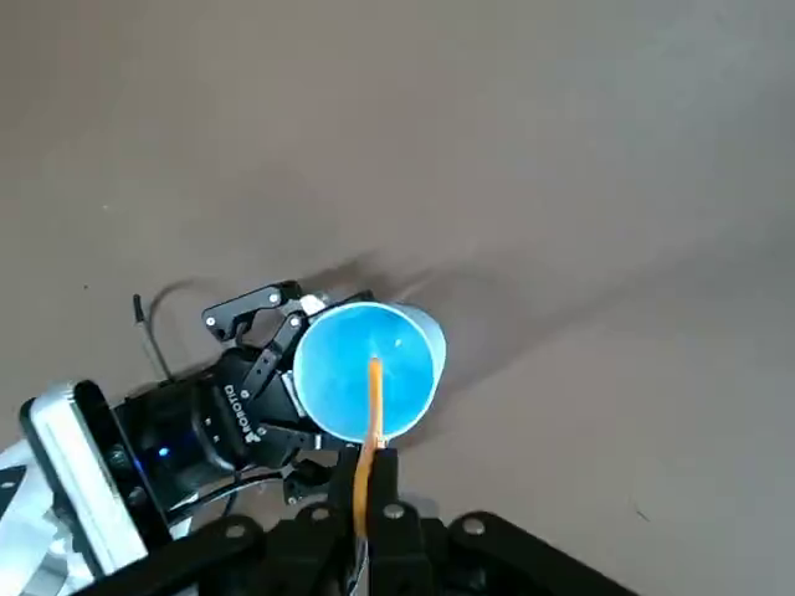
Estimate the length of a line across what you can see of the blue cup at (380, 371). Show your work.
Physical span: about 8.0 cm
Opposite edges: (293, 371), (441, 371)
Apparent span = 441 - 293 = 148 px
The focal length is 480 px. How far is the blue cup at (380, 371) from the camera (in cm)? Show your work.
Depth = focal length * physical span / apparent span = 480 * 8.0 / 148 = 25.9 cm
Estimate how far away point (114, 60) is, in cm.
36.7
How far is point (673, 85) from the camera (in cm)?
27.2
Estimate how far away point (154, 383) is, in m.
0.391
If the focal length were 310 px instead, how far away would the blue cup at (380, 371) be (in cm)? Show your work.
Depth = focal length * physical span / apparent span = 310 * 8.0 / 148 = 16.8 cm
